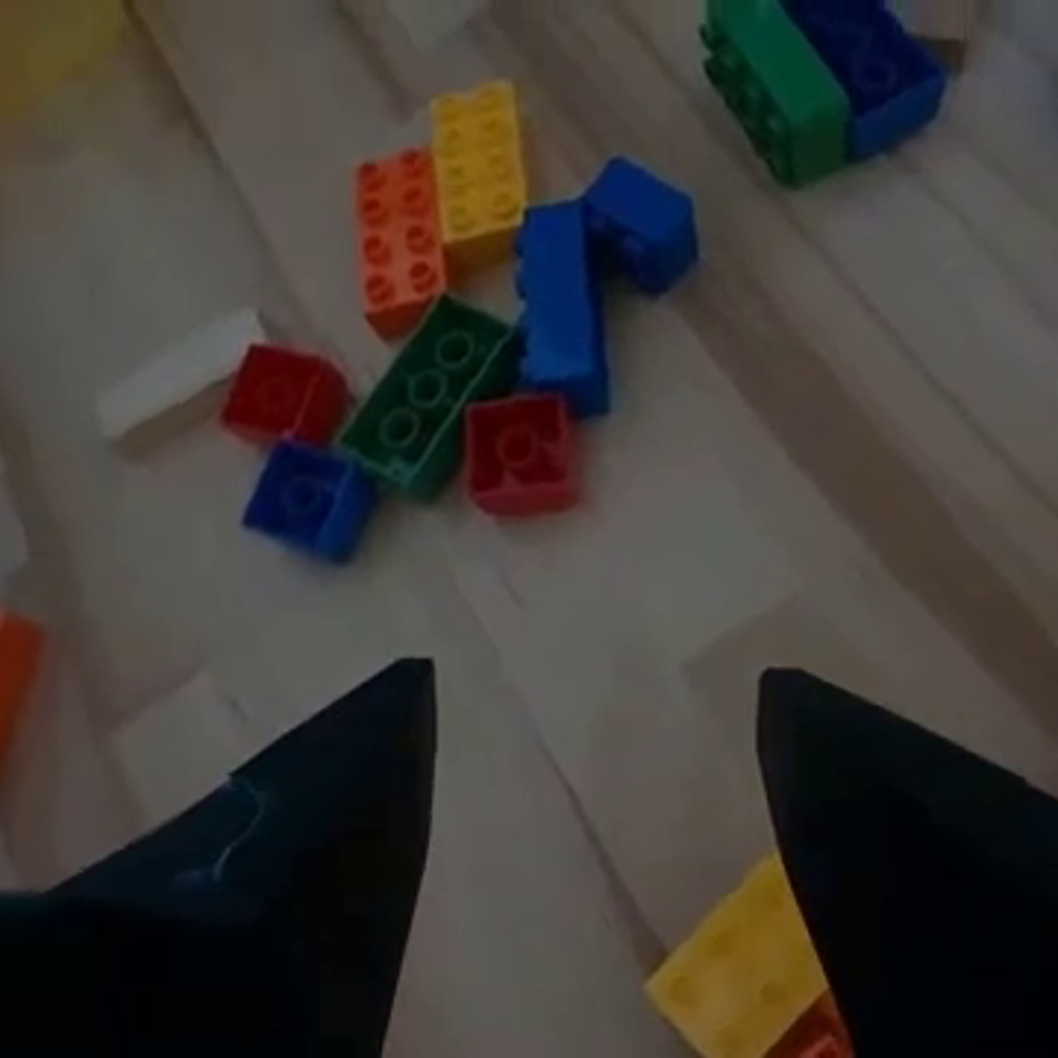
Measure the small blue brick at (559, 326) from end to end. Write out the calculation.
True span ~ 6.6 cm
Opposite edges: (546, 206), (568, 402)
Span in the image = sqrt((568 - 546)**2 + (402 - 206)**2) = 197 px
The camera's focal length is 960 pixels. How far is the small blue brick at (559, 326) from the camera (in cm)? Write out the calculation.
Depth = focal length * true span / span in the image = 960 * 6.6 / 197 = 32.2 cm
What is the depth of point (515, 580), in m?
0.311
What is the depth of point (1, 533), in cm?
37.0
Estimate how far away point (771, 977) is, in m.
0.239
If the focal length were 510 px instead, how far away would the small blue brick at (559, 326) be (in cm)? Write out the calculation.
Depth = focal length * true span / span in the image = 510 * 6.6 / 197 = 17.1 cm
